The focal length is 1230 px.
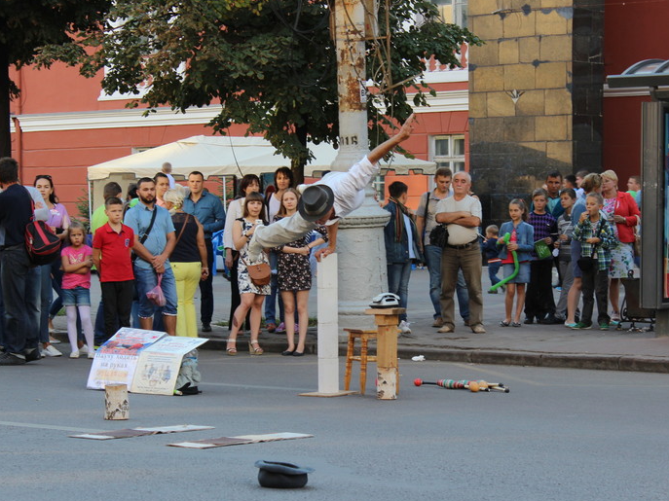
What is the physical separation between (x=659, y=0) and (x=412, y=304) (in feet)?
34.5

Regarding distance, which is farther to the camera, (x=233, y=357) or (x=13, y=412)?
(x=233, y=357)

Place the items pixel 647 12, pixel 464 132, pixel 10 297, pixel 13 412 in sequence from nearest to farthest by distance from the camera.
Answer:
pixel 13 412 → pixel 10 297 → pixel 647 12 → pixel 464 132

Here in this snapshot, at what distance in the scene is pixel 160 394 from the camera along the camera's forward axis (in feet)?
35.1

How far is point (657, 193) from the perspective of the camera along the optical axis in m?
13.5

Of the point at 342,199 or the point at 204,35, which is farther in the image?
the point at 204,35

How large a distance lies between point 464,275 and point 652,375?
3292 millimetres

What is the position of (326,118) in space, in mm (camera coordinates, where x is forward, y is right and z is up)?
(16002, -101, 1720)

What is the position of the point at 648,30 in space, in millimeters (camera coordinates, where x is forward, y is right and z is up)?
(25544, 6491, 4556)

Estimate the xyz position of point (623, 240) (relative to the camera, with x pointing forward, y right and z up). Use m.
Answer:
(14.74, 3.46, 0.12)

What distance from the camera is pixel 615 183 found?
15303 millimetres

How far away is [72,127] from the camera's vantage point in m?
36.9

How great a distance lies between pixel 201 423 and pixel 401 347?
4.85 m

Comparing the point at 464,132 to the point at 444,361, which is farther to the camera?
the point at 464,132

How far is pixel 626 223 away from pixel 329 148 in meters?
12.4

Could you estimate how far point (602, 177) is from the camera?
15224 mm

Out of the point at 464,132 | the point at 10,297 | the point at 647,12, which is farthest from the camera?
the point at 464,132

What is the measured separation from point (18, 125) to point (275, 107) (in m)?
23.4

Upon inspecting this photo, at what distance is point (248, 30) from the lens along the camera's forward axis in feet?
51.5

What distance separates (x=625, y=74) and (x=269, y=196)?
15.7 ft

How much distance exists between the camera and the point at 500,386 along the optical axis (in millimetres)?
10726

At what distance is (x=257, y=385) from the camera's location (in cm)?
1135

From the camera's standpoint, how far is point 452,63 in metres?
16.8
